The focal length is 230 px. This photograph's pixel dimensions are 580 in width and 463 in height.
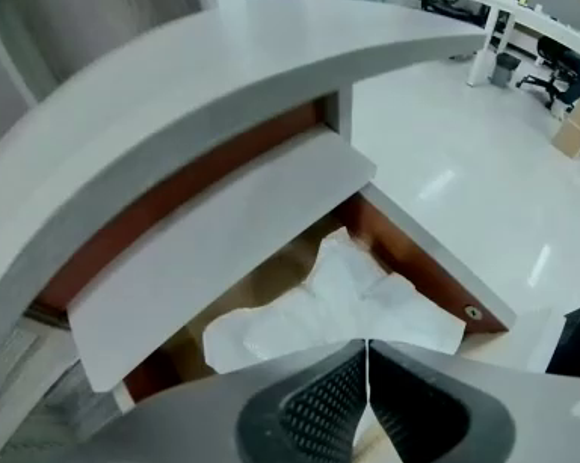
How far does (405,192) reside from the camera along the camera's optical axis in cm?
87.3

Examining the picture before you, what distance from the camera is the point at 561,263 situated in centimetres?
51.3

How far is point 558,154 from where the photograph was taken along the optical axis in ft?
2.50

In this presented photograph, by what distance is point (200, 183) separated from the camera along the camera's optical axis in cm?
11.0

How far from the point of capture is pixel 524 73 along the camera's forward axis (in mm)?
1303

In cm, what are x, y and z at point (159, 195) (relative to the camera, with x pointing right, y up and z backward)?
(-5.9, 1.6, -10.2)

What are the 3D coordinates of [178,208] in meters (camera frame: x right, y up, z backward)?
(-0.054, 0.010, -0.111)

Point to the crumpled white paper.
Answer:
(336, 312)

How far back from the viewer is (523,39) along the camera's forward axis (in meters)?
1.45

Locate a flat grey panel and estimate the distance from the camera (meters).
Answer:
(206,258), 0.101 meters

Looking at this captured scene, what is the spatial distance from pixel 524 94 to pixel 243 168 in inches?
104.06

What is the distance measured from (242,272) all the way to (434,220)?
89.6 cm

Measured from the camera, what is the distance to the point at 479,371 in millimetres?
51

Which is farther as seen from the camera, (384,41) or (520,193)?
(520,193)

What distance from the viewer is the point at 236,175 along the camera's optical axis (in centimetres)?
11.5

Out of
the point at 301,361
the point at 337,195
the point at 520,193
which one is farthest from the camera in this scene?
the point at 520,193

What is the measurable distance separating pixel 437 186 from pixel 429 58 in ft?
3.24

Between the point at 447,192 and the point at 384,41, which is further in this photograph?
the point at 447,192
